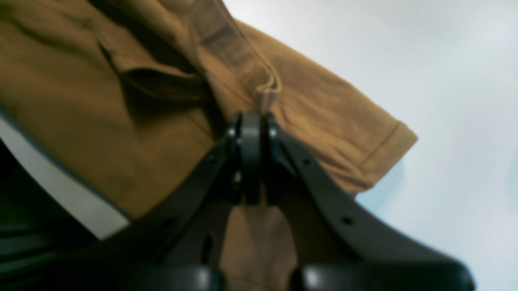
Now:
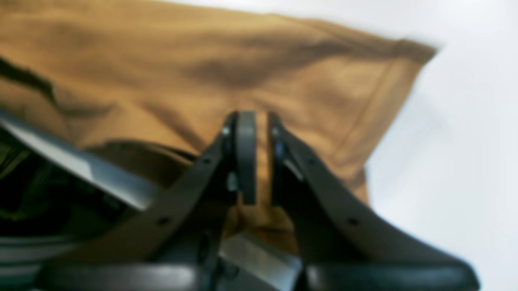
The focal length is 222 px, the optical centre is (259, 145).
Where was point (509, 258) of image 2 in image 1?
out of view
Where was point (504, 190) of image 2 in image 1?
out of view
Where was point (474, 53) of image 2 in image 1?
[432, 178]
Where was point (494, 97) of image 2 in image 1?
[433, 220]
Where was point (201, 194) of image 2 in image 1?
on the gripper
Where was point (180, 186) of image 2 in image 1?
on the gripper
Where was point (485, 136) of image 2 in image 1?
hidden
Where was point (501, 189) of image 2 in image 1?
out of view
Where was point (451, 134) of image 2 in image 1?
hidden
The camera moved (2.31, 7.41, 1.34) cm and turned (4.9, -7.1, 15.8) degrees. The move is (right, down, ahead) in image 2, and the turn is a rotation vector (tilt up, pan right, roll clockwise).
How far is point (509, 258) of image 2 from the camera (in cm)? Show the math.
Match in image 1: out of view, so can't triangulate
Depth ≈ 14.1 cm
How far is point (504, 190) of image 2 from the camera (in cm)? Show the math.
Match in image 1: out of view, so can't triangulate
Depth ≈ 15.2 cm
